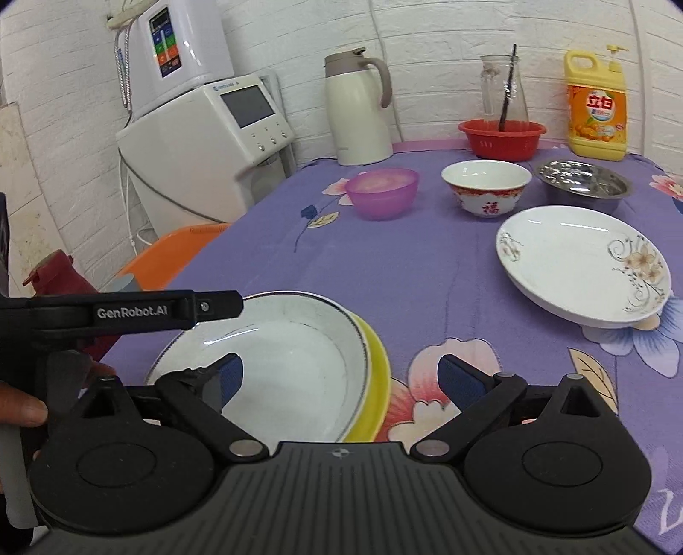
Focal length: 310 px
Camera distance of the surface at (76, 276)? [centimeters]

36.9 cm

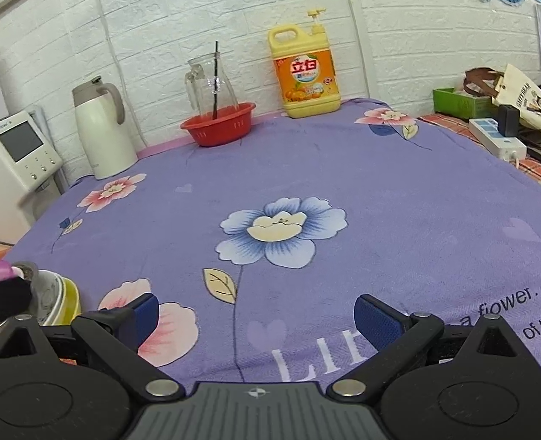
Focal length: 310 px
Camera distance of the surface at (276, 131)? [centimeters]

68.8 cm

